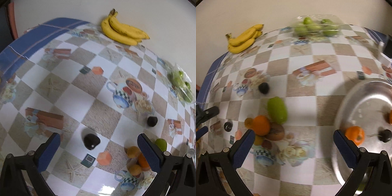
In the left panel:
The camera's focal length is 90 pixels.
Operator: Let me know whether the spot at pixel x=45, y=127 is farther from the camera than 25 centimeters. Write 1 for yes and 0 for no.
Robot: 0
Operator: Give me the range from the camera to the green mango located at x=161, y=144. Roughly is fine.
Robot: 15 centimeters.
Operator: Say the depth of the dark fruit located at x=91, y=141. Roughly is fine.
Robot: 14 centimeters.
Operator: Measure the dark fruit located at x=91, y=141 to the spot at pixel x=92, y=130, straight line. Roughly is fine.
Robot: 3 centimeters.
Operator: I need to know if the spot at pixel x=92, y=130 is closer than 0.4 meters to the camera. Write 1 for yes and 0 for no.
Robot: 1
